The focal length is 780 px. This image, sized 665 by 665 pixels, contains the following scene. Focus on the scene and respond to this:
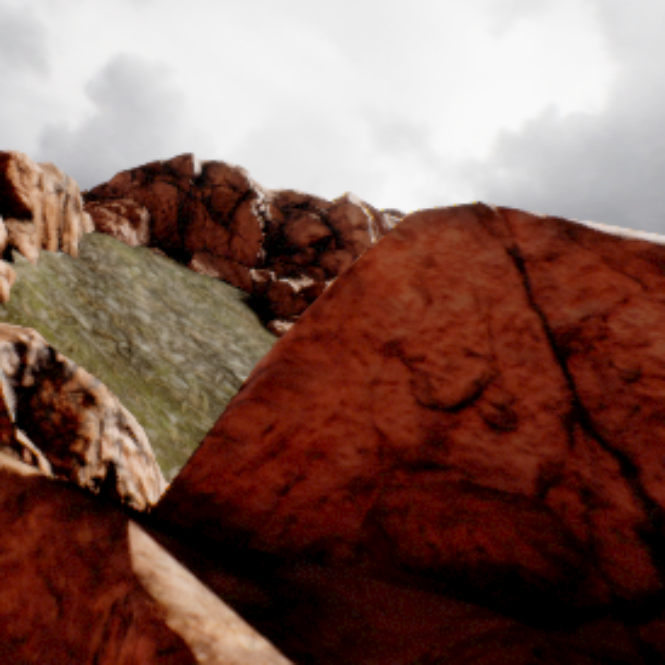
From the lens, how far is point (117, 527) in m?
13.1

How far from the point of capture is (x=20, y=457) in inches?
677

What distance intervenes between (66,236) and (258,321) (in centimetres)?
1841

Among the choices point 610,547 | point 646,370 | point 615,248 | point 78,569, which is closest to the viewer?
point 78,569

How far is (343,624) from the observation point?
13170mm

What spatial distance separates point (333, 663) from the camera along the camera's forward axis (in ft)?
39.1

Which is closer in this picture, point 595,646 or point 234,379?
point 595,646

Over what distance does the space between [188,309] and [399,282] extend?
3680cm

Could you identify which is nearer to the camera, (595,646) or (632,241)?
(595,646)

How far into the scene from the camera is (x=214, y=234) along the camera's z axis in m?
69.8

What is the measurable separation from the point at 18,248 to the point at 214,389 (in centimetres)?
1463

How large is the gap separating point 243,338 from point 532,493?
39.8 meters

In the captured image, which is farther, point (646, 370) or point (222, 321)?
point (222, 321)

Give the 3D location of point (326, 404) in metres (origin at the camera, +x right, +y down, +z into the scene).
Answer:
(-0.33, 1.65, 19.69)

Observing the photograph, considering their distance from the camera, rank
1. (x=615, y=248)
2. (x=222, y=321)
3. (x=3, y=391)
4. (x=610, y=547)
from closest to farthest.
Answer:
(x=3, y=391) < (x=610, y=547) < (x=615, y=248) < (x=222, y=321)

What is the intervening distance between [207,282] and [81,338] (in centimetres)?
2540

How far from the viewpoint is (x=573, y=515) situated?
1901cm

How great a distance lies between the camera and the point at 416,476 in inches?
763

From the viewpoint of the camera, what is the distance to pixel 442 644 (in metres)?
13.4

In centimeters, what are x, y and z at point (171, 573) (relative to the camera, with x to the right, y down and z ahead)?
(-254, 361, 1209)

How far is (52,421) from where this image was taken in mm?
18675

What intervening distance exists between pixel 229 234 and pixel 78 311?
29133mm

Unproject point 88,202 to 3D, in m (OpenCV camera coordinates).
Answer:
(-21.45, -11.34, 64.45)
